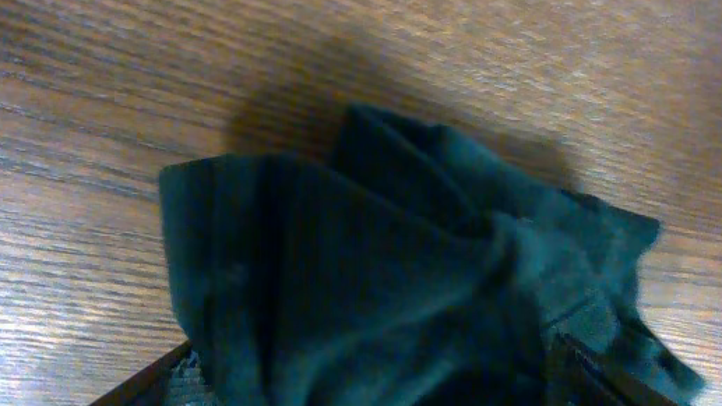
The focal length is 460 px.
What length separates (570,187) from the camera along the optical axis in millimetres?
139

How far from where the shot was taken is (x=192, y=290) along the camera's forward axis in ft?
0.288

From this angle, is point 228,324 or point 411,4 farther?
point 411,4

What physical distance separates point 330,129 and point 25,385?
0.093m

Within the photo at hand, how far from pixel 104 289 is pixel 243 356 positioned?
0.151 ft

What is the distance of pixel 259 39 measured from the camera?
10.7cm

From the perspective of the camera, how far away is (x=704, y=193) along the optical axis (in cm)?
15.6

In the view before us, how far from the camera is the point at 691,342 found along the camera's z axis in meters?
0.170

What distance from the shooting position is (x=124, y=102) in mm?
102

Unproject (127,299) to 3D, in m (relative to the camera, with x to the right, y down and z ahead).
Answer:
(-0.056, 0.023, 0.111)

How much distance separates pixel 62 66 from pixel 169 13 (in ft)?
0.082

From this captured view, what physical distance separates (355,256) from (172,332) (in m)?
0.058

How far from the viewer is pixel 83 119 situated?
0.331 ft

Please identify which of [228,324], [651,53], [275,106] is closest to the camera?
[228,324]

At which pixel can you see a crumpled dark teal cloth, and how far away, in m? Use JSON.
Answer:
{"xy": [397, 269], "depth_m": 0.088}

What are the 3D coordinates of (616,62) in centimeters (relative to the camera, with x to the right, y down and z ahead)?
(7.9, -4.3, 13.5)

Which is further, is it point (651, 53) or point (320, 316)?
point (651, 53)

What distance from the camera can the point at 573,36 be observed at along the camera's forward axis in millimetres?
129
